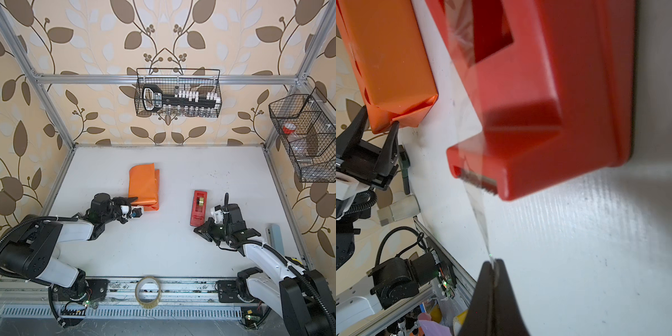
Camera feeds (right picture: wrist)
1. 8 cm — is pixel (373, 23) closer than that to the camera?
nope
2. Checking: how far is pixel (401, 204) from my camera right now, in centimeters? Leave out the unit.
57.6
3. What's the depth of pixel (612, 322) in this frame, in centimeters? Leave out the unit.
12.4
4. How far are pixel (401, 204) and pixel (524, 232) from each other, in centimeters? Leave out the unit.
53.1
